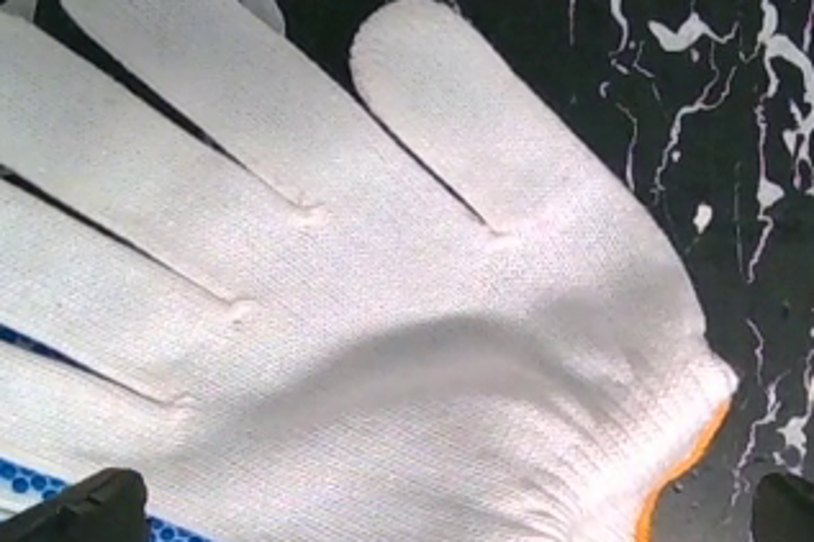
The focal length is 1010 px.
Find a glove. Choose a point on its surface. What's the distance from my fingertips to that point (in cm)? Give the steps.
Where the fingertips would meet: pixel (447, 495), depth ≈ 14.9 cm
Glove: pixel (389, 345), depth ≈ 23.7 cm
Forward = object depth - fingertip depth = 23.7 - 14.9 = 8.8 cm
Right of the fingertips ≈ -1.4 cm
Down from the fingertips ≈ -2.4 cm
Distance = √(forward² + right² + down²) = √(8.8² + (-1.4)² + (-2.4)²) = 9.2 cm
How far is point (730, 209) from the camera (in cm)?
27.2
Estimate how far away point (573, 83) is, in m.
0.25
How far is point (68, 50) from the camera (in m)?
0.21
